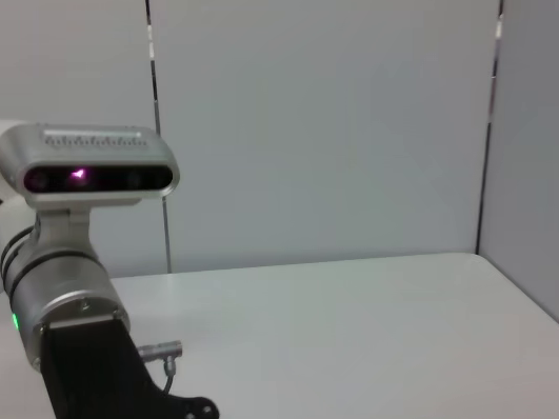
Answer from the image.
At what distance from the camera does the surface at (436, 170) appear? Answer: 0.805m
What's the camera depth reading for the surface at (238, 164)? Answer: 0.770m
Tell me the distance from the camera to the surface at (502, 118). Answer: 0.763m
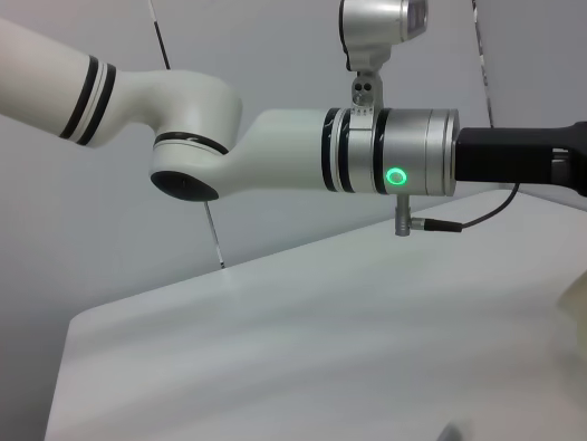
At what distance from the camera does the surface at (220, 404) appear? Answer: 0.541m
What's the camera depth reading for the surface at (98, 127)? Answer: 0.496m
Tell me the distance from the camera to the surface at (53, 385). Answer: 0.884m
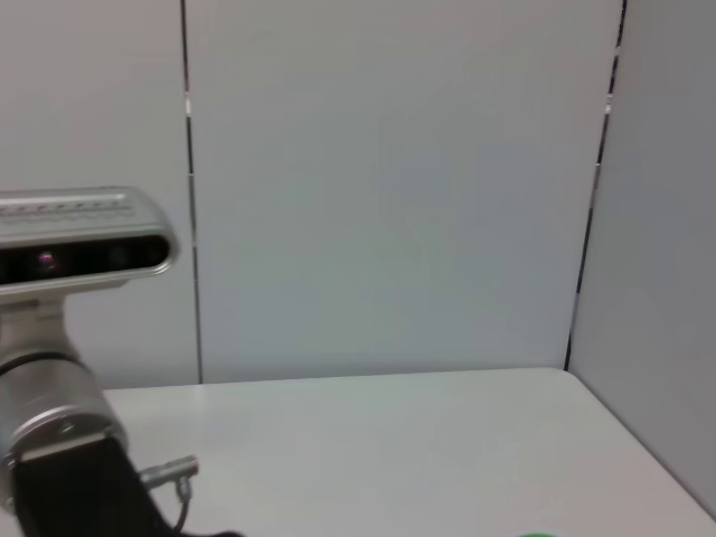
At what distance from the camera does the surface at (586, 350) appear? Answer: 0.726m
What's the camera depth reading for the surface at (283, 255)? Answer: 0.678m
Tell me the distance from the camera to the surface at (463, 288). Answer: 0.718m
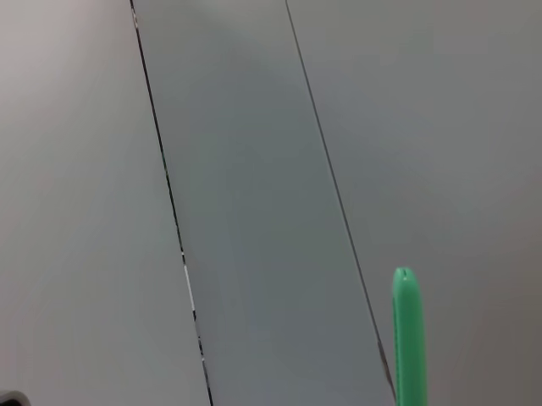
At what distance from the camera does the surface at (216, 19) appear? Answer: 0.811m
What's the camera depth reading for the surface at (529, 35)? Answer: 0.439m
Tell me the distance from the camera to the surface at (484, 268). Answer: 0.481m
